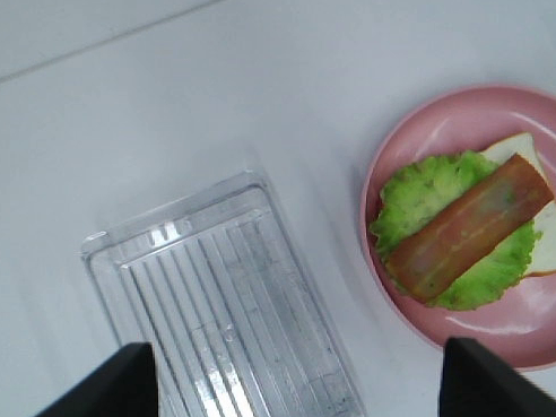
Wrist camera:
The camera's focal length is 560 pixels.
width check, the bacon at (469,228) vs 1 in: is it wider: Yep.
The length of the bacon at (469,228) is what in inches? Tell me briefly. Estimated 5.0 in.
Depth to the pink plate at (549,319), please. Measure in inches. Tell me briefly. Somewhere near 16.6 in.
